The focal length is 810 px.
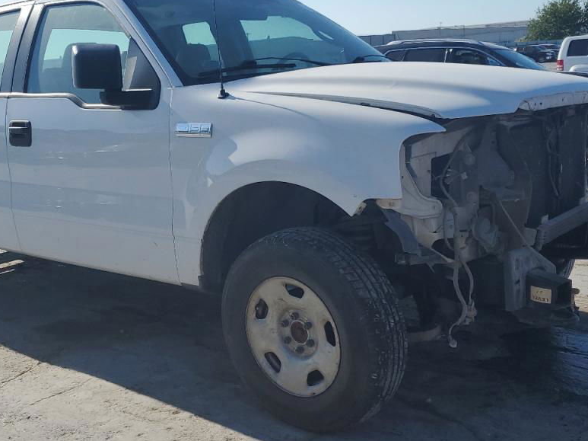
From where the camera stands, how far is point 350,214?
3.38 metres

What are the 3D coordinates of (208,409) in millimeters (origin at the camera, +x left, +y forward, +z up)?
(429, 4022, -942)

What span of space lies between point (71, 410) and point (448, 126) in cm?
231

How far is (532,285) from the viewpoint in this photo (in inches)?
146

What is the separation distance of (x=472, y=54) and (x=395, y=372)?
34.6 ft

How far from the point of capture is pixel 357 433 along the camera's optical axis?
3685 millimetres

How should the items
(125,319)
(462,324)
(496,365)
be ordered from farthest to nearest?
(125,319) > (496,365) > (462,324)

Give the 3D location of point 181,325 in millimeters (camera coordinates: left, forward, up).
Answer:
(746, 5338, -695)

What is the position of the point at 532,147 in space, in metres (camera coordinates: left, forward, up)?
(-1.18, 4.09, 0.36)

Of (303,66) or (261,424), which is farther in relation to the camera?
(303,66)

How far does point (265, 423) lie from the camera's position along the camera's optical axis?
3.84m

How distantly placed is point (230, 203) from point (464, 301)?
119cm

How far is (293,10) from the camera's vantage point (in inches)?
206

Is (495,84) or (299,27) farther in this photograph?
(299,27)

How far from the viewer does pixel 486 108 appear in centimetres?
343

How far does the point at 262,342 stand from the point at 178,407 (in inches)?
25.7

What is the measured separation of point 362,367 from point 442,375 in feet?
3.66

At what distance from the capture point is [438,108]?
3.33 m

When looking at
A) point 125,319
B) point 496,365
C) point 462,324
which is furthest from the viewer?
point 125,319

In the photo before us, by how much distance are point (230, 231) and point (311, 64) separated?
1143mm

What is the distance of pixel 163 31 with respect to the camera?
14.4 ft

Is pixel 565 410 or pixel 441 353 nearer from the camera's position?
pixel 565 410

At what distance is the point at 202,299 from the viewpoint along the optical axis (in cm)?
595
